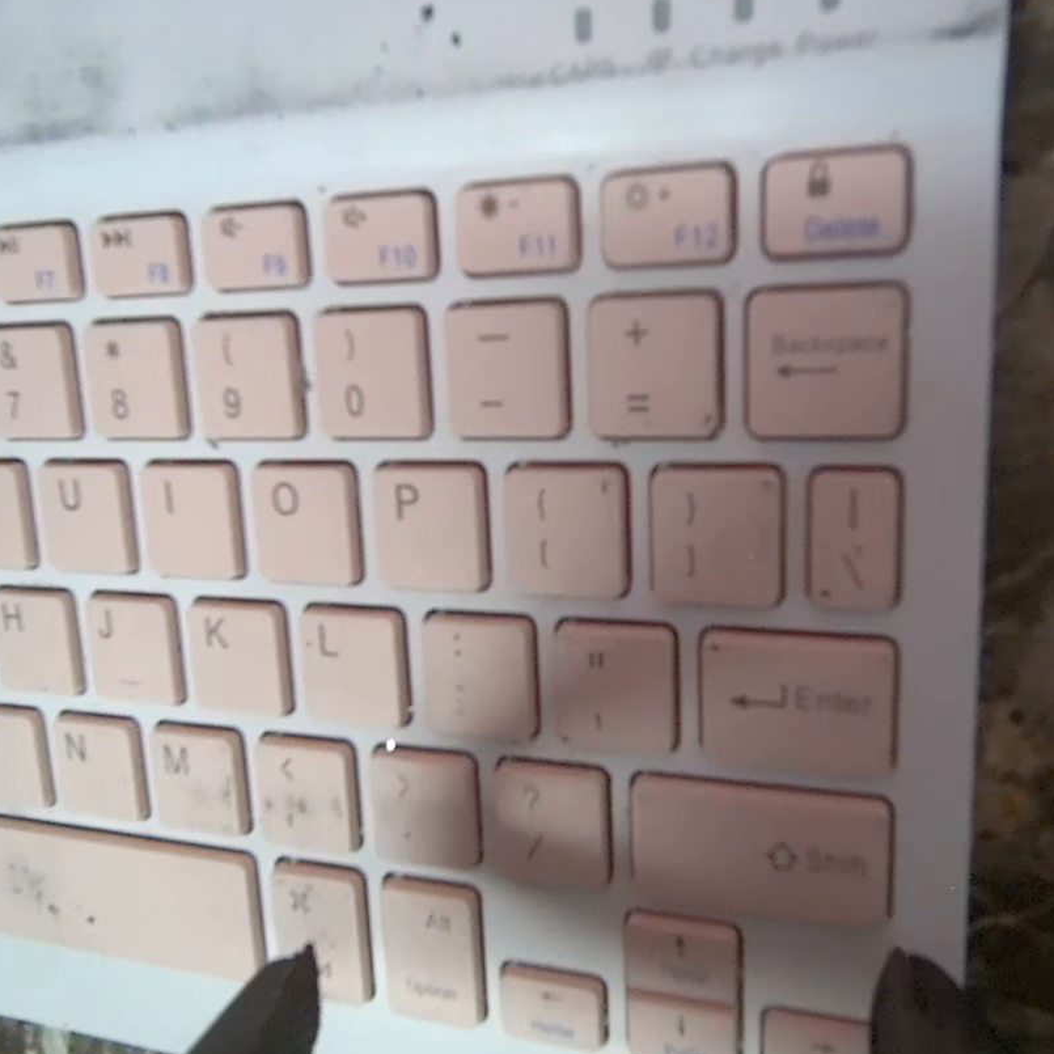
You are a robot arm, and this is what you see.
**Question:** How long is the Delete key seen at 838,203, as best you can tell? In meters, please.
**Answer:** 0.014

**Question:** Compute the norm of the vector from the pink-keyed keypad seen at 183,530 to the Delete key seen at 838,203. In meters, please.
**Answer:** 0.087

**Question:** Please tell me whether the Delete key seen at 838,203 or the pink-keyed keypad seen at 183,530 is farther from the camera.
**Answer:** pink-keyed keypad

**Question:** What distance is the white frame strip seen at 157,46 from the camera at? In meters, please.
**Answer:** 0.106

